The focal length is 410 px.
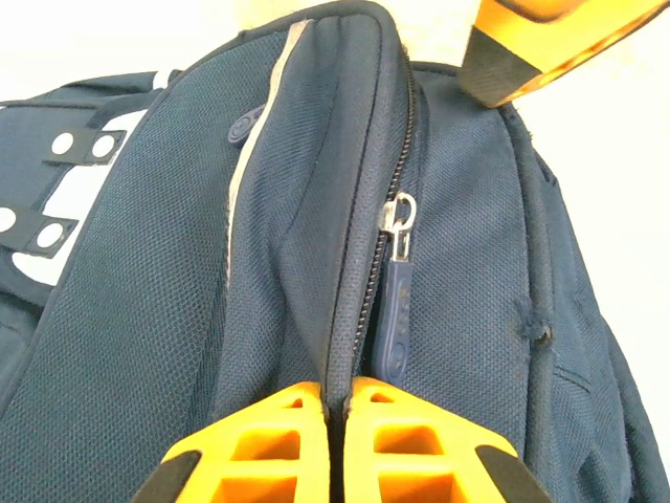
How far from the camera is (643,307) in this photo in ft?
0.90

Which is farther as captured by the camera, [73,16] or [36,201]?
[73,16]

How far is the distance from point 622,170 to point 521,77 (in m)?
0.28

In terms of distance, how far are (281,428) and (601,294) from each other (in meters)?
0.28

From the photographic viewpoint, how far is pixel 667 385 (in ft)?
0.81

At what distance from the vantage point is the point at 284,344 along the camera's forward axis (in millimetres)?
107

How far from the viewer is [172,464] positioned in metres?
0.06

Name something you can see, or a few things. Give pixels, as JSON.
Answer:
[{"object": "zipper", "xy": [371, 283]}]

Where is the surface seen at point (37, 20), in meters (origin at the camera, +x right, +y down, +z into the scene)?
(-0.346, -0.271, 0.479)

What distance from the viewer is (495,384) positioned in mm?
99

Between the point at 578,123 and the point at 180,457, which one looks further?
the point at 578,123

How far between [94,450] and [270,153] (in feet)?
0.33

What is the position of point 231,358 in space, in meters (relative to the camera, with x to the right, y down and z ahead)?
(-0.025, 0.027, 0.104)

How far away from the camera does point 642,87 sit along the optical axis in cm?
38.5

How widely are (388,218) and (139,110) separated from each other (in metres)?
0.23

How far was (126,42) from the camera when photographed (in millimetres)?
449

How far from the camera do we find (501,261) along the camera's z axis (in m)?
0.11

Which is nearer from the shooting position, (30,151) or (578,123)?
(30,151)
